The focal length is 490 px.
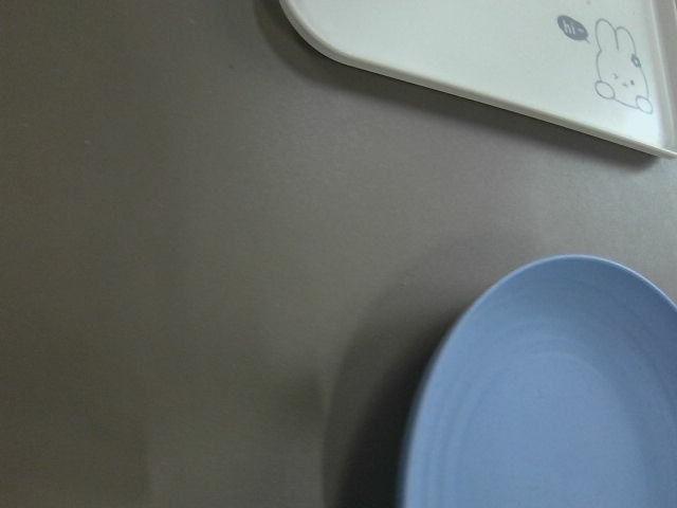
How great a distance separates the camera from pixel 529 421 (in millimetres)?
241

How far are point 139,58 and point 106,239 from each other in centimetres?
7.3

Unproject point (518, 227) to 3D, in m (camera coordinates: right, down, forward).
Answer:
(0.097, -0.016, 0.266)

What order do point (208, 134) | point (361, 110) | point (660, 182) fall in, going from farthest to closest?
point (660, 182), point (361, 110), point (208, 134)

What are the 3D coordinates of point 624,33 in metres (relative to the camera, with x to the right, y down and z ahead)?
(0.202, -0.158, 0.347)

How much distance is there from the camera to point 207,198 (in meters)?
0.19

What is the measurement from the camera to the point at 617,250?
30.0cm

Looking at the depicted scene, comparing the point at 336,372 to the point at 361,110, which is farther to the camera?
the point at 361,110

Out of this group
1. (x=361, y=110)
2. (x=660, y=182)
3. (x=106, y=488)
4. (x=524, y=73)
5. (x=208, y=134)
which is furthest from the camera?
(x=660, y=182)

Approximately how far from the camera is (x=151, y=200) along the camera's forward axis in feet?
0.60

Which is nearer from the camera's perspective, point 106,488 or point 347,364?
point 106,488

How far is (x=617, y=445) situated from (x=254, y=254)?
0.732 ft

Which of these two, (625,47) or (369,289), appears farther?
(625,47)

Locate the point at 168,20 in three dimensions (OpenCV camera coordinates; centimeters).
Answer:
(-6.9, -9.5, 19.8)

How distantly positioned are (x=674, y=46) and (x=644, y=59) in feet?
0.13

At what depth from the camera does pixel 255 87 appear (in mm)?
211

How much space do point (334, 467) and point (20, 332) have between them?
12.2cm

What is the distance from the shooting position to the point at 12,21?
6.74 inches

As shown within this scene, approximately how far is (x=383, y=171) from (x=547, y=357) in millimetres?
128

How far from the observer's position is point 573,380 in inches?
10.24

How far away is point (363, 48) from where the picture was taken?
23.8 centimetres

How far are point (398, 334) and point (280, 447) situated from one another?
6.9 cm

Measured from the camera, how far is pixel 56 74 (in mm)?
175
